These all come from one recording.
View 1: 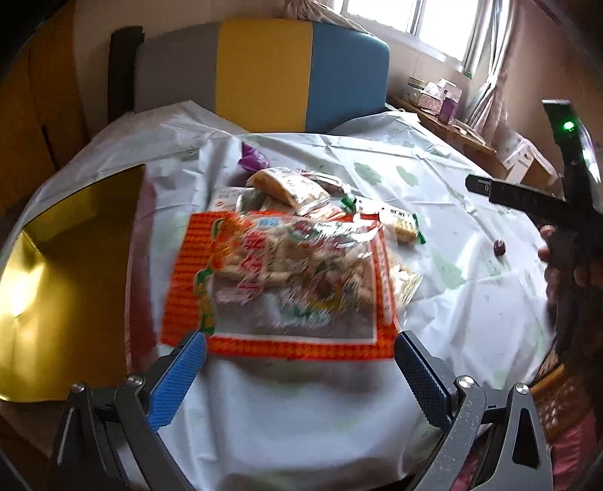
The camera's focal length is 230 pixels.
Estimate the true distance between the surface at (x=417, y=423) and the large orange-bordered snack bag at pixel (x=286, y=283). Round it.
17 centimetres
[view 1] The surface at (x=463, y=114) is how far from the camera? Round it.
109 centimetres
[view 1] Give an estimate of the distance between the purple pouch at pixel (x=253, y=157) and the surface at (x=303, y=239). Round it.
16 centimetres
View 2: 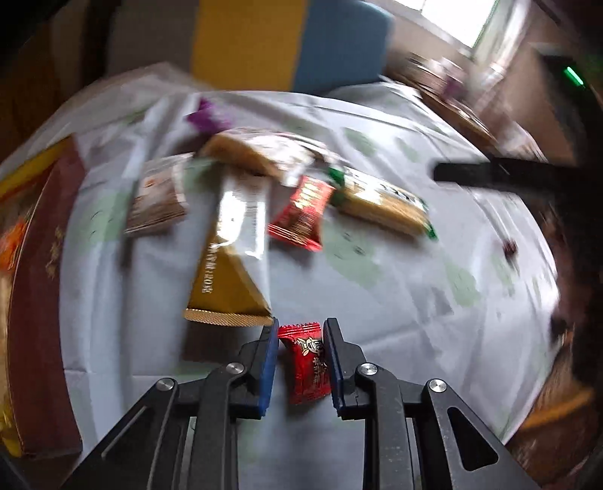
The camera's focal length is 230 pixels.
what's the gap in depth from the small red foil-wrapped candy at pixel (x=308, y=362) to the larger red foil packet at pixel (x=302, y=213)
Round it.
6 centimetres
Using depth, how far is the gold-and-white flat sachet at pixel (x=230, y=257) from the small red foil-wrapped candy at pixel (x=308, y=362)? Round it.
7 centimetres
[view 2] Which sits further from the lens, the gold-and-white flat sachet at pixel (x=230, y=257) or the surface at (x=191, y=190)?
The surface at (x=191, y=190)
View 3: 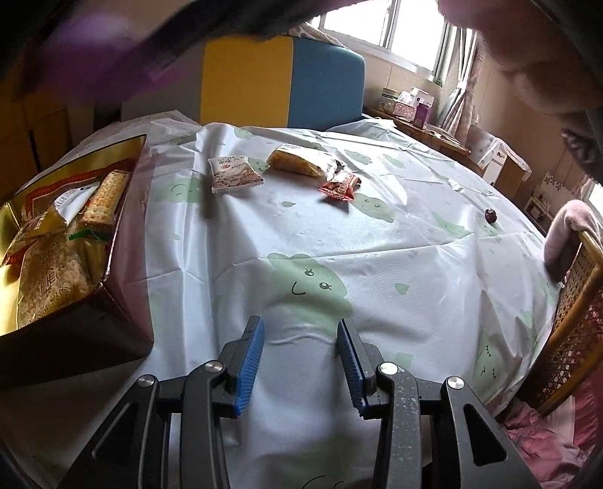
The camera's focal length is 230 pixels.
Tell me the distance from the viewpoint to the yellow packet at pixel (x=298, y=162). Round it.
26 centimetres
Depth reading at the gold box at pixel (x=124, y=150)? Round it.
21 centimetres
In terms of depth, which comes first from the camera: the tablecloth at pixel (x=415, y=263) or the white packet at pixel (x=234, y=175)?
The tablecloth
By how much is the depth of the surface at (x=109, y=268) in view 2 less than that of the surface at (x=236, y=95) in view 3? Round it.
61 centimetres
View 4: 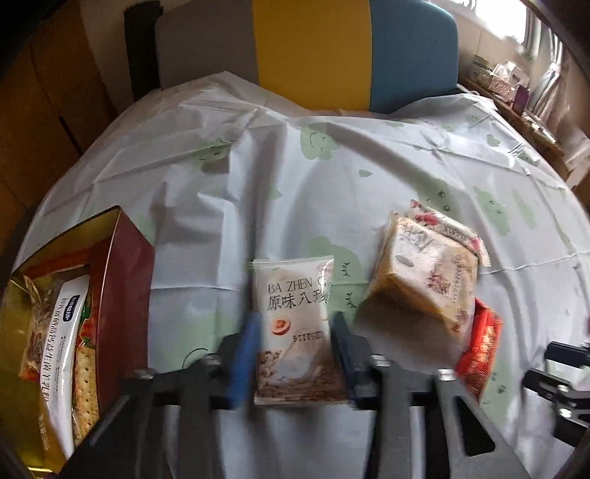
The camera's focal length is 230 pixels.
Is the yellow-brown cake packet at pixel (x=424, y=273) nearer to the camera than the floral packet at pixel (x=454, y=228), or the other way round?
The yellow-brown cake packet
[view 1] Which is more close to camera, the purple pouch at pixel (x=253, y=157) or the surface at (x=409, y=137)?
The purple pouch at pixel (x=253, y=157)
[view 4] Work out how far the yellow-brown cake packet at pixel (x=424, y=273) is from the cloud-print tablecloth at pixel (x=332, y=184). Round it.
11 centimetres
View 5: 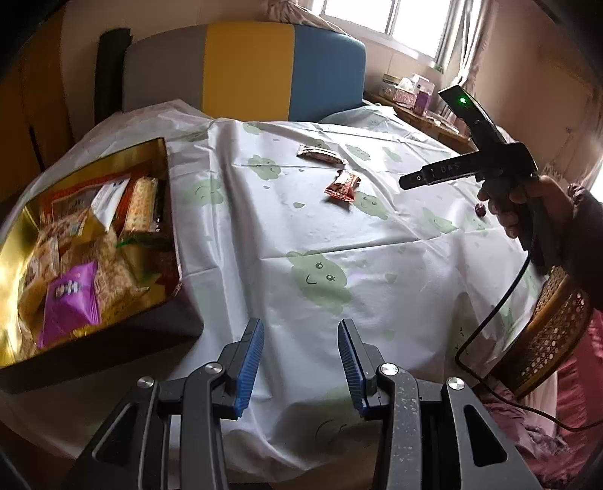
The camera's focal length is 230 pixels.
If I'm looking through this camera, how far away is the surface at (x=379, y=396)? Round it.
7 centimetres
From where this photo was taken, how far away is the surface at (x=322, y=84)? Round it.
81 centimetres
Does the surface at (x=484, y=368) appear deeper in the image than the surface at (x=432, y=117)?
No
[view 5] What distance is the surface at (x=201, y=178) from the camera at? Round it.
26 centimetres
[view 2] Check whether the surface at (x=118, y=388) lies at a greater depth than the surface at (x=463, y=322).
No
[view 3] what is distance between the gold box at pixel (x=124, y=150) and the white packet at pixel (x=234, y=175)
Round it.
17 centimetres
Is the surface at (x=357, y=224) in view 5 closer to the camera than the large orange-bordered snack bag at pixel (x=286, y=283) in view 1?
No
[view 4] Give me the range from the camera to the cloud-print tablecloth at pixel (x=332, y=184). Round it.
18 centimetres
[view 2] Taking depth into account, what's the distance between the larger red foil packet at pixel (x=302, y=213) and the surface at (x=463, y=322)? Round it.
16 centimetres
